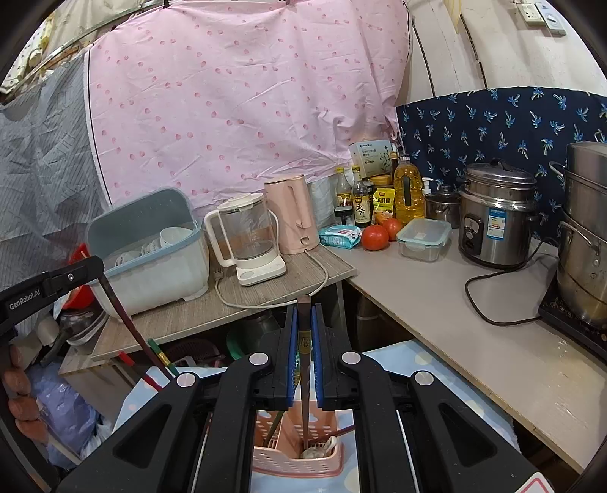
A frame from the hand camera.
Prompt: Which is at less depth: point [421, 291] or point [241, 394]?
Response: Point [241, 394]

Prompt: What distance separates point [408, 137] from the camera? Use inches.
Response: ~37.4 in

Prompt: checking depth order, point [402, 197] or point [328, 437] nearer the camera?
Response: Point [328, 437]

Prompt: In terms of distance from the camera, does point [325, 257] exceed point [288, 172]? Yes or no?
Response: No

